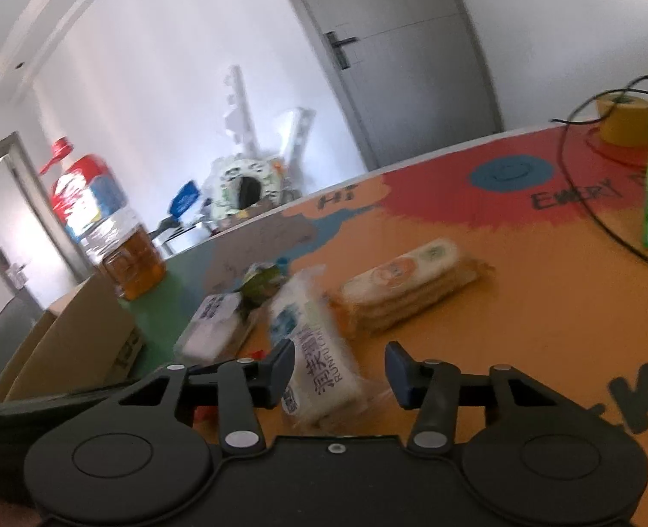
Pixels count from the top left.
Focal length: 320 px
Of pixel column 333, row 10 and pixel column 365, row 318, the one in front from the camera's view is pixel column 365, row 318.
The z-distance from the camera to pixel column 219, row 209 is 1.66 m.
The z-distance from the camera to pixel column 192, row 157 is 1.86 m.
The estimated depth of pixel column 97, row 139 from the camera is 1.80 m.
